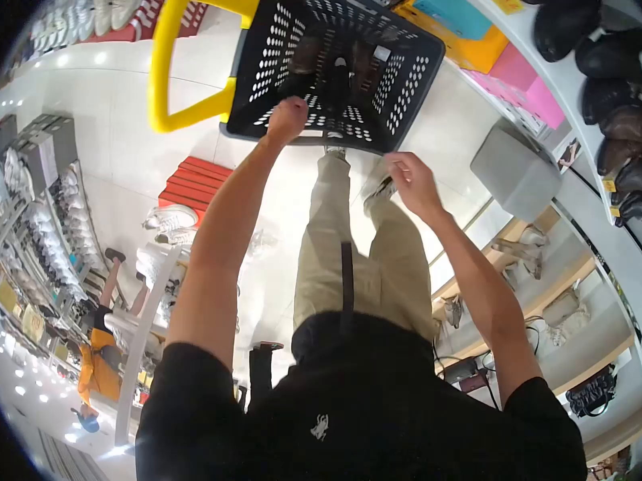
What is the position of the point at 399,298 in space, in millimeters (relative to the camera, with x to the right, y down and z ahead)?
(184, 140, 550)

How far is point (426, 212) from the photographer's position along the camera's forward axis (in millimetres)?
392

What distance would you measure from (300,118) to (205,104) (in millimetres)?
201

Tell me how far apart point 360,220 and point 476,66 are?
0.843 meters

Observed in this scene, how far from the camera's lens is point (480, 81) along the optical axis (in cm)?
67.8

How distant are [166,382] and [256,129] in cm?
54.1

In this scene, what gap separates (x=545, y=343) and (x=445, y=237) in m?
1.208

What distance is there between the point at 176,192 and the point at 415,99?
3.265 feet

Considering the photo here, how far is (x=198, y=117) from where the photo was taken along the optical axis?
0.337m

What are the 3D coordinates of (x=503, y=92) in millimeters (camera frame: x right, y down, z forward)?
(649, -544, 582)

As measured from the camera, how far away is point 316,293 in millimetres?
525

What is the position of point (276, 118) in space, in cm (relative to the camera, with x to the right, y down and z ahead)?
(-8.9, -23.3, 42.6)

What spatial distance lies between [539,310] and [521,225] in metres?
0.478

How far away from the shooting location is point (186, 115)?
0.296 m

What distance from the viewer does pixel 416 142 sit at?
118.8 centimetres

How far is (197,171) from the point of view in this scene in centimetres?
108.6

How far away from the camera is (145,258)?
0.954 m

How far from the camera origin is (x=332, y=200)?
69.5 centimetres
